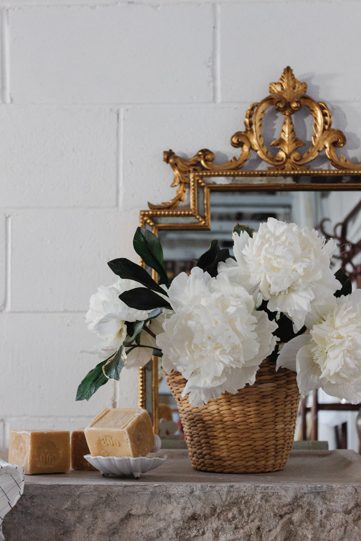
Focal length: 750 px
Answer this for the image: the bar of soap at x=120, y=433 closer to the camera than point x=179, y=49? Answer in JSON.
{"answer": true}

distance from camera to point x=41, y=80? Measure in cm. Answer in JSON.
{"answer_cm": 149.3}

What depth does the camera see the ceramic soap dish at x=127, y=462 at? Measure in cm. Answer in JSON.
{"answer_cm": 105.7}

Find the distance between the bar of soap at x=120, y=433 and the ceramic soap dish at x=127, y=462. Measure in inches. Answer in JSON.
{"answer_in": 1.7}

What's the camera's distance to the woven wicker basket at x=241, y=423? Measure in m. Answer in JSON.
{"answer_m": 1.090}

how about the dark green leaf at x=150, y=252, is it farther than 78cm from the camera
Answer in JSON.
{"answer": true}

